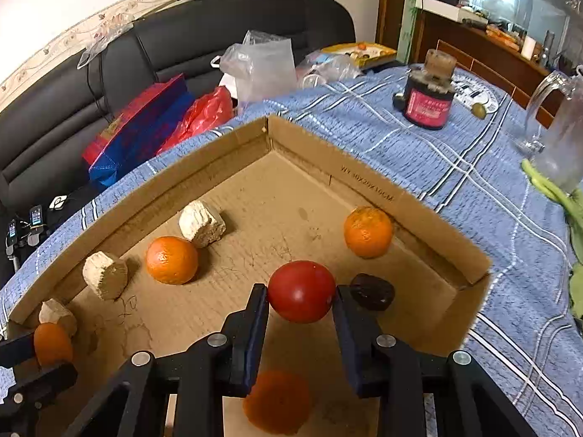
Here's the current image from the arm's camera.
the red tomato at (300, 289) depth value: 4 inches
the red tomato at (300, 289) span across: 1 inch
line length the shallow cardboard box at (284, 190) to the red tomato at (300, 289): 4 inches
